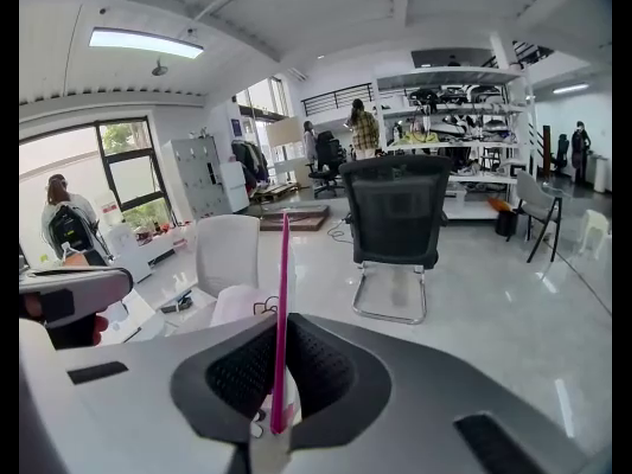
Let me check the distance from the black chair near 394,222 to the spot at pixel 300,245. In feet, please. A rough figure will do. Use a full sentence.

The straight-line distance between the black chair near 394,222 and the spot at pixel 300,245 is 5 feet.

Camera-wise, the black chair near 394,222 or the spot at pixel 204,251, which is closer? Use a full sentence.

Weighing the black chair near 394,222 against the spot at pixel 204,251 for camera distance, the nearer is the spot at pixel 204,251.

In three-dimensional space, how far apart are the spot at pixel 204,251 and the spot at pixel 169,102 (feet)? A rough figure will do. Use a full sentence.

The segment joining the spot at pixel 204,251 and the spot at pixel 169,102 has a length of 11 feet.

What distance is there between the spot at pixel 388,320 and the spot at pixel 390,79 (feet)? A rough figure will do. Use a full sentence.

The distance of the spot at pixel 388,320 from the spot at pixel 390,79 is about 8 feet.

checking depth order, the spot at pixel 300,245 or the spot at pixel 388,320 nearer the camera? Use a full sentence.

Between the spot at pixel 300,245 and the spot at pixel 388,320, the one closer to the camera is the spot at pixel 388,320.

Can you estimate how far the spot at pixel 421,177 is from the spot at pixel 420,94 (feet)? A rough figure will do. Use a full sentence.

The Euclidean distance from the spot at pixel 420,94 to the spot at pixel 421,177 measures 6 feet.

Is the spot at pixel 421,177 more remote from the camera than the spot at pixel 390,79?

No.

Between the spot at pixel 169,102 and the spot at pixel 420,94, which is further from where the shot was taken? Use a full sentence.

Checking the spot at pixel 420,94 against the spot at pixel 169,102, the farther from the camera turns out to be the spot at pixel 169,102.

